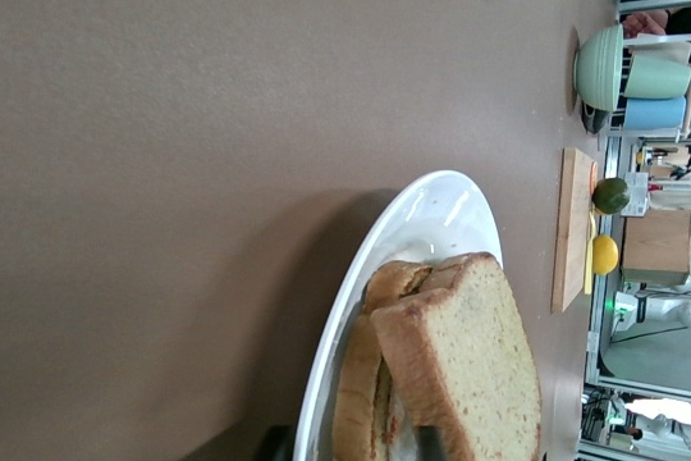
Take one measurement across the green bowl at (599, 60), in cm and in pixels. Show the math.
True span ≈ 10.2 cm
Edges: (595, 107), (599, 32)
Span in pixels = sqrt((599 - 595)^2 + (107 - 32)^2) = 75 px
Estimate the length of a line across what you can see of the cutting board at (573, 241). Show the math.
True span ≈ 23.9 cm
Edges: (568, 306), (580, 152)
Span in pixels = sqrt((580 - 568)^2 + (306 - 152)^2) = 154 px
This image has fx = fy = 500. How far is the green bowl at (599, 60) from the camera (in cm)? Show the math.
Depth = focal length * true span / span in pixels = 500 * 10.2 / 75 = 68.0 cm
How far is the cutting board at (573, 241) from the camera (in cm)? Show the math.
Depth = focal length * true span / span in pixels = 500 * 23.9 / 154 = 77.6 cm
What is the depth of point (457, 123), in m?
0.32
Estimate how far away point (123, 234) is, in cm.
12.0
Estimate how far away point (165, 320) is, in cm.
13.3
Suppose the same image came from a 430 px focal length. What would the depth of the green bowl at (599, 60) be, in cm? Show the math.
Depth = focal length * true span / span in pixels = 430 * 10.2 / 75 = 58.5 cm
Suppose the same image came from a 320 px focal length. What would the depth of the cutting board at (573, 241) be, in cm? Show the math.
Depth = focal length * true span / span in pixels = 320 * 23.9 / 154 = 49.7 cm
